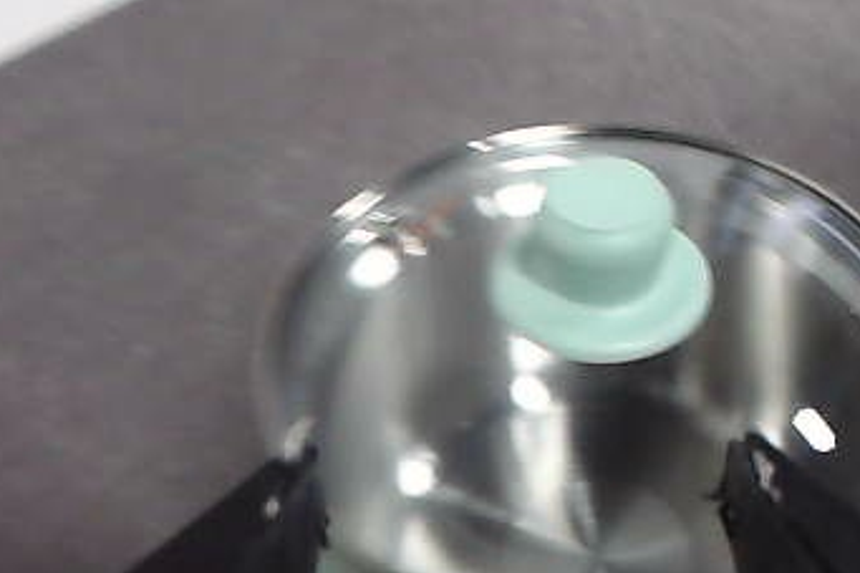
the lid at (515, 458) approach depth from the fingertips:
5.7 in.
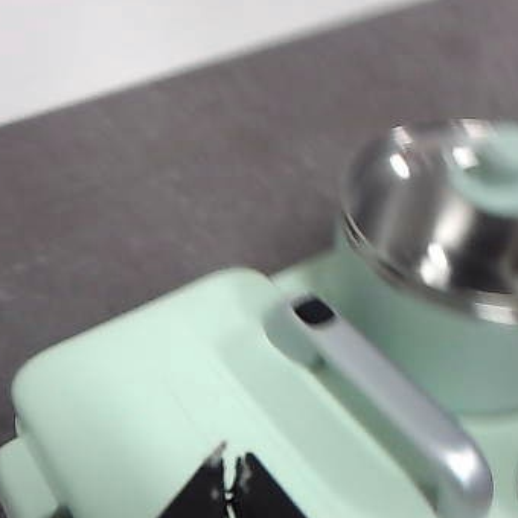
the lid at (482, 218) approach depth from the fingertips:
10.4 in.
